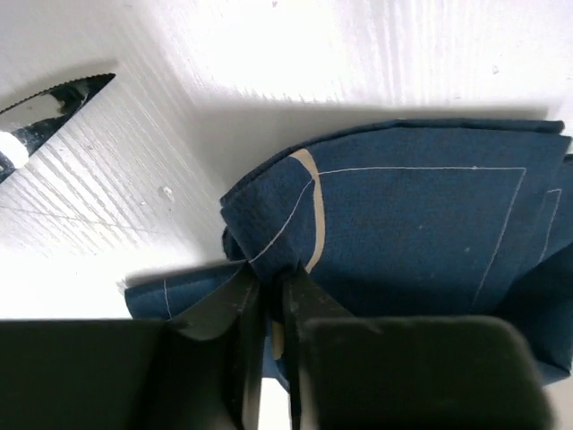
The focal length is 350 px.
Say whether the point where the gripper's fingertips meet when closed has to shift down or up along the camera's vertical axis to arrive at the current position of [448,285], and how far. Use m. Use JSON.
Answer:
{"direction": "down", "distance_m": 0.023}

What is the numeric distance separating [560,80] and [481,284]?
0.385 feet

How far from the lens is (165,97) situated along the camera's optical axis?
114 millimetres

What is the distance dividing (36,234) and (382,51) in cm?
14.6

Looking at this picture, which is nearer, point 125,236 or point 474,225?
point 125,236

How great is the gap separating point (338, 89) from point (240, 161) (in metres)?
0.05

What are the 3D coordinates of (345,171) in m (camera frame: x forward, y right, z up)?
(0.151, 0.024, 0.021)

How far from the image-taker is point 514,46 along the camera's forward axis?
14.6 cm

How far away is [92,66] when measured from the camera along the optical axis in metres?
0.10

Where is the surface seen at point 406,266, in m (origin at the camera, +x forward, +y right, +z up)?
(0.191, 0.064, -0.025)

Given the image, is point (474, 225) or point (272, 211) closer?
point (272, 211)

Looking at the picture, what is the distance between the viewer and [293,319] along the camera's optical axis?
77 mm

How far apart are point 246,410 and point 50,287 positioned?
0.12 meters

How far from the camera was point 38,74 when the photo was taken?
99 mm

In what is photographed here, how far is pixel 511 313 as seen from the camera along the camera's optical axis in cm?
21.9

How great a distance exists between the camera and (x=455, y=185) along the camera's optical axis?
17.3 centimetres

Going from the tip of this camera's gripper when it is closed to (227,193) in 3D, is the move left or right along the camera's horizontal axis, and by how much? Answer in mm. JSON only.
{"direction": "left", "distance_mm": 19}

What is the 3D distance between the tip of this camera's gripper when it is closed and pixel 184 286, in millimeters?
48

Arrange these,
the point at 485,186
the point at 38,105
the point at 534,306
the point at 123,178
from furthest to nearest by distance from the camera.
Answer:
1. the point at 534,306
2. the point at 485,186
3. the point at 123,178
4. the point at 38,105

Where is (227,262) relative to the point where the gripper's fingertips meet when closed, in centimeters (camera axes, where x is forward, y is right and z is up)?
(2.2, -2.4, -0.5)

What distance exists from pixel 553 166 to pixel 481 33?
0.292ft

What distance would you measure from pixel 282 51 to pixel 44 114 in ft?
0.25

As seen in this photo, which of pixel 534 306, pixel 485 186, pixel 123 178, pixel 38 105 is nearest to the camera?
pixel 38 105

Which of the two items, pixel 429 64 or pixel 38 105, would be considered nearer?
pixel 38 105

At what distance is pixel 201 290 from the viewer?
16.8 centimetres

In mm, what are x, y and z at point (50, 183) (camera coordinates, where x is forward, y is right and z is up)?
(119, -82, 13)

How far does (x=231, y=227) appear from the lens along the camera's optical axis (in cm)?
12.8
